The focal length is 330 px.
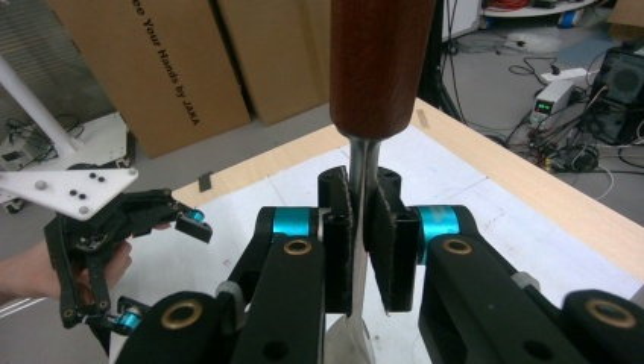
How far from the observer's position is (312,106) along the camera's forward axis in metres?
2.009

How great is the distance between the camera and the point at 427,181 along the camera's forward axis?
0.465 m

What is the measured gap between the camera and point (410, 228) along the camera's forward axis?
77 millimetres

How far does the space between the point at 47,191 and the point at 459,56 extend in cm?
242.8

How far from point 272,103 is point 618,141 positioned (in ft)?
5.274

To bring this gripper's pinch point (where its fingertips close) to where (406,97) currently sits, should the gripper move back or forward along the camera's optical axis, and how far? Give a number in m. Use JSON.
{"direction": "back", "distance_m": 0.034}

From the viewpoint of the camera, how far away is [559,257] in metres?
0.345

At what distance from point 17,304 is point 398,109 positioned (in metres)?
1.755

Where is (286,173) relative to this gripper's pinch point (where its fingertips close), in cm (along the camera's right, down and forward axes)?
(-6.7, -1.9, 42.1)

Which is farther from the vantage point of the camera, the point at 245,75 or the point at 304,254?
the point at 245,75

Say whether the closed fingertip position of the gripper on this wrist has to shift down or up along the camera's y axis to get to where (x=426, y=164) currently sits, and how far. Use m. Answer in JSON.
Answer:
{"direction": "up", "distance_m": 0.031}

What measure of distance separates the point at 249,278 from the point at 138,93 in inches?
74.39

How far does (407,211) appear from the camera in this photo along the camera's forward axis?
8.0 cm

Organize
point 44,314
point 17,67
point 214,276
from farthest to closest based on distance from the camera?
1. point 17,67
2. point 44,314
3. point 214,276

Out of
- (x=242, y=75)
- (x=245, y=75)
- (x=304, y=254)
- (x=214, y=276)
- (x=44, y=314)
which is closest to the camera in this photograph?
(x=304, y=254)

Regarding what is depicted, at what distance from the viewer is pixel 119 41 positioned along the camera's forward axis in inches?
59.11

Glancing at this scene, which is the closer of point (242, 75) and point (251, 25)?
point (251, 25)

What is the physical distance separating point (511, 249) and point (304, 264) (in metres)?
0.371

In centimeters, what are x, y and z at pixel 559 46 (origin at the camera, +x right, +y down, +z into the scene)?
(151.0, -86.2, 208.5)

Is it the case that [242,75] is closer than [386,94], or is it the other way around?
[386,94]

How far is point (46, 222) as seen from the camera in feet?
5.374

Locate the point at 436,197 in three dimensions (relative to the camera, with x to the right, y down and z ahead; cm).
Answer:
(15.1, 2.2, 43.8)

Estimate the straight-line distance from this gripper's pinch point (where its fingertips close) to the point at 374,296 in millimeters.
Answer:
268

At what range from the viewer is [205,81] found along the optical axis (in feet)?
5.775

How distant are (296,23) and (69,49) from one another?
5.001ft

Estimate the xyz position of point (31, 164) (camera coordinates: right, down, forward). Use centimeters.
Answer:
(-168.6, -9.7, 189.5)

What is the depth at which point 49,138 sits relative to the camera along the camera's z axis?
199.5cm
